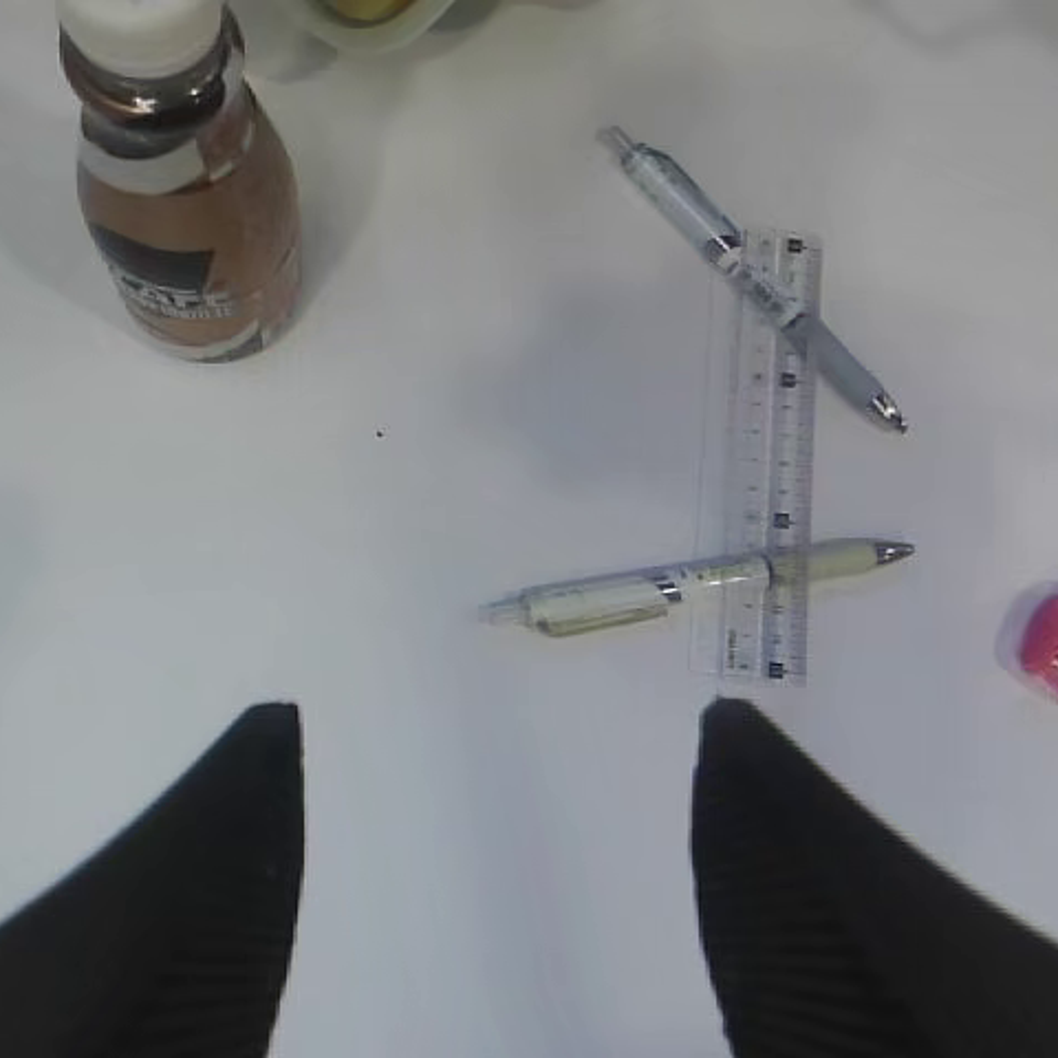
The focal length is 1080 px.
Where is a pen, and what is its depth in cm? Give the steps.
Position in the image: (651, 170)
Opposite edges: (611, 128), (903, 431)
Size in pixels = sqrt((903 - 611)^2 + (431 - 128)^2) = 421 px
Real size: about 15.1 cm
Distance from the camera = focal length * real size / size in pixels = 1080 * 15.1 / 421 = 38.7 cm
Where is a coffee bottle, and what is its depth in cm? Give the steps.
Position in the image: (186, 188)
Opposite edges: (78, 188), (290, 162)
Size in pixels = sqrt((290 - 78)^2 + (188 - 162)^2) = 214 px
Real size: about 5.3 cm
Distance from the camera = focal length * real size / size in pixels = 1080 * 5.3 / 214 = 26.7 cm
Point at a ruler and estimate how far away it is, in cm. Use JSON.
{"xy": [754, 640], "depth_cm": 36.3}
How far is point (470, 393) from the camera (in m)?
0.369
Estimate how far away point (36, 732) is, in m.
0.329
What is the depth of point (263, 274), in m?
0.303
